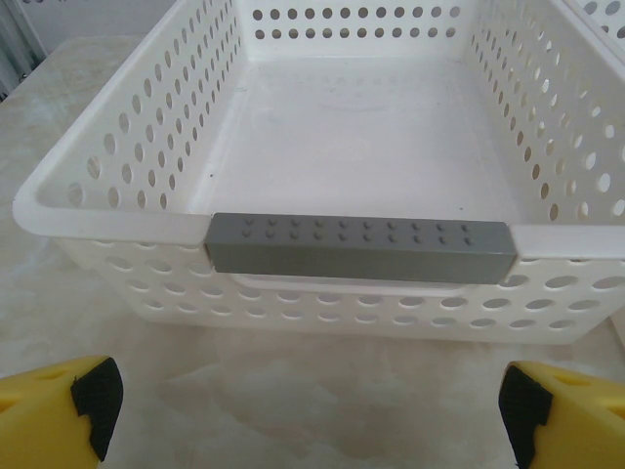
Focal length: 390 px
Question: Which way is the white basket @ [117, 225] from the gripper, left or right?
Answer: Left, that's it.

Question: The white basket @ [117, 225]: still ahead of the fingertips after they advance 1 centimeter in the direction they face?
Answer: yes

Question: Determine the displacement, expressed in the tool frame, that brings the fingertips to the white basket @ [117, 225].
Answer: Go 55 mm left, 27 mm up and 30 mm forward.

